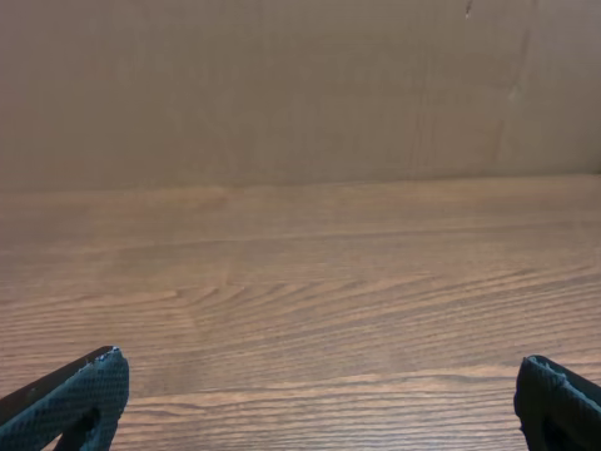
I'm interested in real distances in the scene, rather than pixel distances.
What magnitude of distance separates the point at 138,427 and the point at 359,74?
1.538 ft

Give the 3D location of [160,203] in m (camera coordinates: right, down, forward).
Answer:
(-0.189, -0.030, 0.566)

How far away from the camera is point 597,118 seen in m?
0.615

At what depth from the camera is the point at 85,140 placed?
56.2 cm

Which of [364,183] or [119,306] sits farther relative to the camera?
[364,183]

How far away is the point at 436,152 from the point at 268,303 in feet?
1.260

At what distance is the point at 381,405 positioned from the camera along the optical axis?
0.281 meters

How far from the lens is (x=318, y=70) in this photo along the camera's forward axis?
0.534 meters

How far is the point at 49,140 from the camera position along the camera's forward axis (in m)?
0.558

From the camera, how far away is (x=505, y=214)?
0.531 metres

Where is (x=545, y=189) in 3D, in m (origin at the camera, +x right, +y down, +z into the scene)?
(0.377, -0.055, 0.601)

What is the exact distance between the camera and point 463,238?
1.564 feet

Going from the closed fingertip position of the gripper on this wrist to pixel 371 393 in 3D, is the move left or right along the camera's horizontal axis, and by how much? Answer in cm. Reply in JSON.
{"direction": "right", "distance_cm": 4.6}

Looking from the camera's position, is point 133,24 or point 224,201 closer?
point 133,24

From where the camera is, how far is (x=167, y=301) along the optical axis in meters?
0.384

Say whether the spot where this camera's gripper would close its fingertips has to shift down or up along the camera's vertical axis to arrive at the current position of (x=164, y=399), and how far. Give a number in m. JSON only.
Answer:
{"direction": "down", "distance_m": 0.088}

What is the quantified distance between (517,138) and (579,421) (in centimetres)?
64.5

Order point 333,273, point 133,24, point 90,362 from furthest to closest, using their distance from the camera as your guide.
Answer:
point 133,24 > point 333,273 > point 90,362

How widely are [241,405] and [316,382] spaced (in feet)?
0.183

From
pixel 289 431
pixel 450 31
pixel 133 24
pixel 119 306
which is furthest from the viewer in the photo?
pixel 450 31

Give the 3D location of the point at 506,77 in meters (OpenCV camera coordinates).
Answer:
(0.296, -0.213, 0.564)

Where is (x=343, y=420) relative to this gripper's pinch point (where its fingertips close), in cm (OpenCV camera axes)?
(2.4, 9.8, 17.7)

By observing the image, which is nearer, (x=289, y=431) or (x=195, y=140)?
(x=289, y=431)

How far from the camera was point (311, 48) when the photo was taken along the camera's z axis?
517 mm

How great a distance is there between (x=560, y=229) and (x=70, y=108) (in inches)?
25.29

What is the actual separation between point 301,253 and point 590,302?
29.3 cm

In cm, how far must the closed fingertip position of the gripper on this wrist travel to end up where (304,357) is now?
23.7
